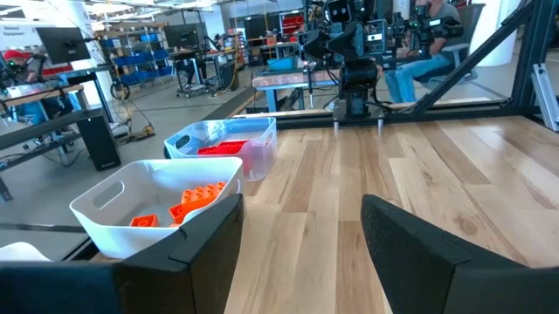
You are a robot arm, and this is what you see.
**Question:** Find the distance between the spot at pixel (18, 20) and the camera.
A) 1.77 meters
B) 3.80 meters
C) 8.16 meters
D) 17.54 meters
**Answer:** B) 3.80 meters

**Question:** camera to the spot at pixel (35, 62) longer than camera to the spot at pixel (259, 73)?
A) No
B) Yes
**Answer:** B) Yes

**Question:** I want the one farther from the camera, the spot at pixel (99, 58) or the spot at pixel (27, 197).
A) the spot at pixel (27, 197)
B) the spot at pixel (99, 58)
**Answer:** B) the spot at pixel (99, 58)

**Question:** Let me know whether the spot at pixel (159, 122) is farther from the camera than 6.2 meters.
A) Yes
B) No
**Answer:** B) No

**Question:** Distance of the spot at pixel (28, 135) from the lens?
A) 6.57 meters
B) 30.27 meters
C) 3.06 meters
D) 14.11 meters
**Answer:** C) 3.06 meters

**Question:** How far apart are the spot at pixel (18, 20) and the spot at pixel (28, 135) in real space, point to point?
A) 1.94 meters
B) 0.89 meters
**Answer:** A) 1.94 meters

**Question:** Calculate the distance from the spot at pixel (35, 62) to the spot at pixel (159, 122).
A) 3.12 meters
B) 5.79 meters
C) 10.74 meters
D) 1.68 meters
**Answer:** D) 1.68 meters

